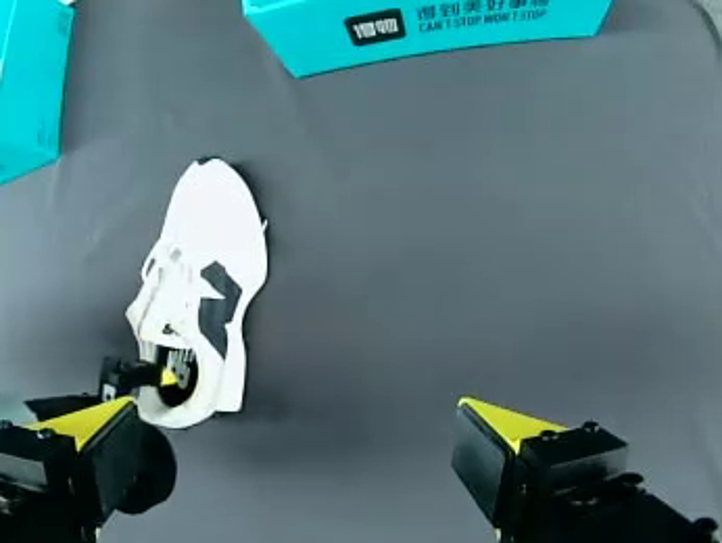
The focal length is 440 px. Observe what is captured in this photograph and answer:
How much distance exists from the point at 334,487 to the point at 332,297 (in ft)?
0.712

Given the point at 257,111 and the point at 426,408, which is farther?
the point at 257,111

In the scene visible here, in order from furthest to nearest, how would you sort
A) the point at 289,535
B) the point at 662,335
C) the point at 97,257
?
the point at 97,257
the point at 289,535
the point at 662,335

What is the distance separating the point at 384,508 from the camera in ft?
1.451

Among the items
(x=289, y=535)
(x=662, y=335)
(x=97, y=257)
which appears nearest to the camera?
(x=662, y=335)

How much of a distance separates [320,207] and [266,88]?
0.163m

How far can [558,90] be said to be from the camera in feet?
1.371

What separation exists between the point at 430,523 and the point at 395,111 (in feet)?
1.492

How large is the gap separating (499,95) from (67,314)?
63.5 centimetres

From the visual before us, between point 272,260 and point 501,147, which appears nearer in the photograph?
point 501,147

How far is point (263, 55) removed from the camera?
48.0 centimetres

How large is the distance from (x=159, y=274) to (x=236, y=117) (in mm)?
208

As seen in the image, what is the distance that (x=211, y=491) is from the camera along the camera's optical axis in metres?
0.482

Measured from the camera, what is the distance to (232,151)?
1.587ft

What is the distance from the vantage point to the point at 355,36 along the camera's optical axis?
398 mm

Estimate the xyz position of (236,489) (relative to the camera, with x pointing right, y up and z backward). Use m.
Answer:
(-0.143, -0.270, -0.475)

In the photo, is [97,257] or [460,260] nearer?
[460,260]

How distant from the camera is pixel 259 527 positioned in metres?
0.468

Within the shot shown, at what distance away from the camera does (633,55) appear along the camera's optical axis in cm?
39.9

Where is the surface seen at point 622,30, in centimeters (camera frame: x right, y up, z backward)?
(32.7, 27.7, -40.0)

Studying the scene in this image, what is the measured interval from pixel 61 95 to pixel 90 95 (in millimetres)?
75

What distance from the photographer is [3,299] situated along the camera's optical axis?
0.564 m

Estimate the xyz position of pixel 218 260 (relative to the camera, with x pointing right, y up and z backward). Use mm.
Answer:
(-144, 11, -428)
